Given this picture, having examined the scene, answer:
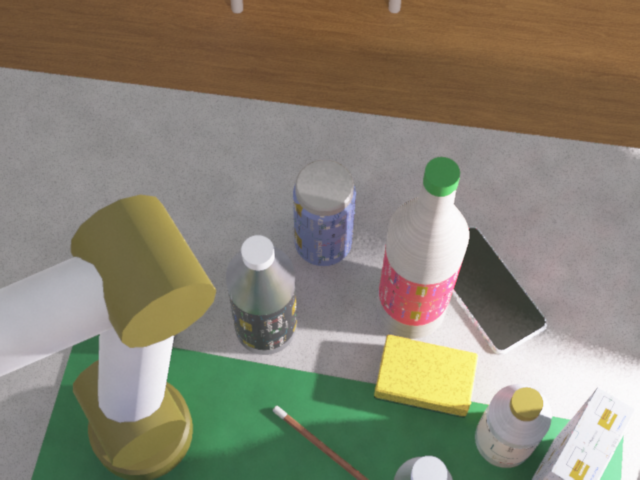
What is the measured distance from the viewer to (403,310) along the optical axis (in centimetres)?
105.1

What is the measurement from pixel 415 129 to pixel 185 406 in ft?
1.439

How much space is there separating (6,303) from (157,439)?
275mm

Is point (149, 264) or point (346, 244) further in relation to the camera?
point (346, 244)

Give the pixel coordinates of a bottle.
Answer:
(513, 425)

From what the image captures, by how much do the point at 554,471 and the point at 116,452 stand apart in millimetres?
393

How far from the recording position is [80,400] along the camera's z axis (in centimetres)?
97.4

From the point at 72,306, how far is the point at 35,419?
0.380m

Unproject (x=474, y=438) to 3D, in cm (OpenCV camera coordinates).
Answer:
(16.1, 20.7, 106.7)

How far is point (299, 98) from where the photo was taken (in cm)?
235.8

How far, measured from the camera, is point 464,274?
3.748ft

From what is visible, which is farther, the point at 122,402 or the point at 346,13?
the point at 346,13

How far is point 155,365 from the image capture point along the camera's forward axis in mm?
851

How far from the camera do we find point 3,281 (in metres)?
1.143

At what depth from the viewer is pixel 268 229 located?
117.4 cm

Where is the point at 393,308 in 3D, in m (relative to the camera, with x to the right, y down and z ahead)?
(0.076, 0.071, 1.062)

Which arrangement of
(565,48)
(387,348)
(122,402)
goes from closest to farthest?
(122,402) → (387,348) → (565,48)

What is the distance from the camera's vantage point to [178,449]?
102.6 cm
